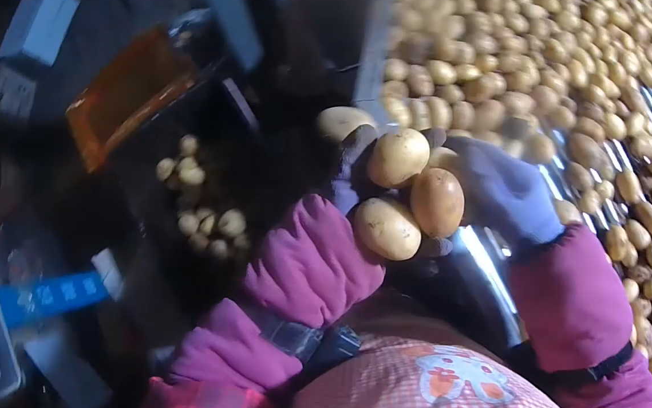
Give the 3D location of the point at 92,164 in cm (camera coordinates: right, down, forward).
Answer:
(-50.3, -10.4, 63.7)

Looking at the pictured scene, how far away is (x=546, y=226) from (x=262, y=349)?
0.26 metres

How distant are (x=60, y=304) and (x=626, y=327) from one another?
0.81 metres

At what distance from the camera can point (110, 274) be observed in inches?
26.74

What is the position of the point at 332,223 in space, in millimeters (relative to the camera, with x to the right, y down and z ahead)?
(5, 16, 288)

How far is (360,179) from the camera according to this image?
292 mm

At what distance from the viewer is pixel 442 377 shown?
0.20 metres

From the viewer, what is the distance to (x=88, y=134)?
677 millimetres

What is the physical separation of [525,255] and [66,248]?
1.62 meters

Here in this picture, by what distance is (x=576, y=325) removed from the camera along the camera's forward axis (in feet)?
0.71

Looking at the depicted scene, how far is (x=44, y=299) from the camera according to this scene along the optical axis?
1.515 feet

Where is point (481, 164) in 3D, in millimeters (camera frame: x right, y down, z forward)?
(127, -36, 270)

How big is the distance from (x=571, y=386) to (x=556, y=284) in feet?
0.36

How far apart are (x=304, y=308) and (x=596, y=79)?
56.2 centimetres

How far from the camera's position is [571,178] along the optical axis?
43.5 cm

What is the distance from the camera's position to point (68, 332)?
4.299ft

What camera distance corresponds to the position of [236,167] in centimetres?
82.9
